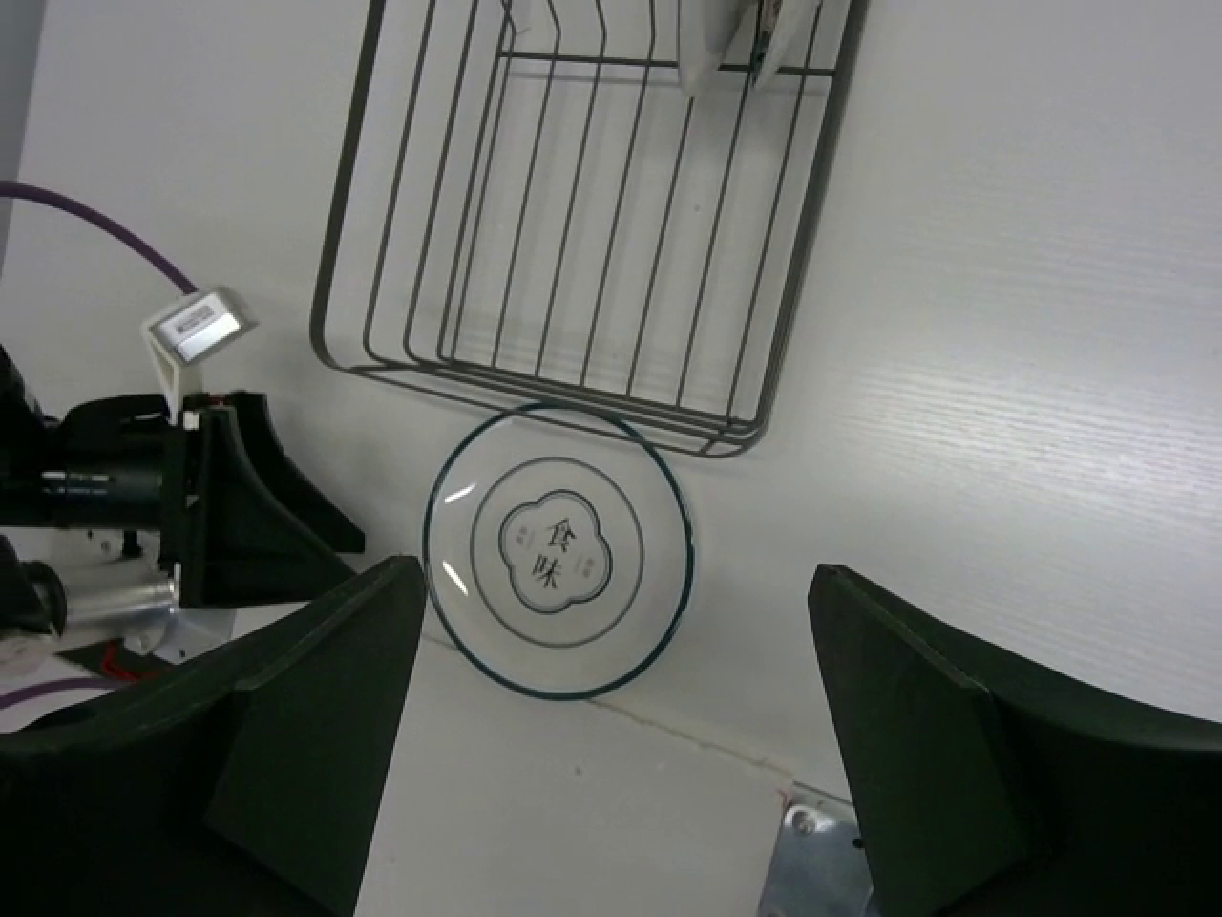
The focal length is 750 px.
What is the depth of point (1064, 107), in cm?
37.4
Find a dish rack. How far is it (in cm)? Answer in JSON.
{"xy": [558, 230], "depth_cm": 46.7}
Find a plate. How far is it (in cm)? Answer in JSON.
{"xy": [558, 530], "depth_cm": 46.7}
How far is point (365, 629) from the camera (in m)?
0.115
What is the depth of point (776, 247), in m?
0.422
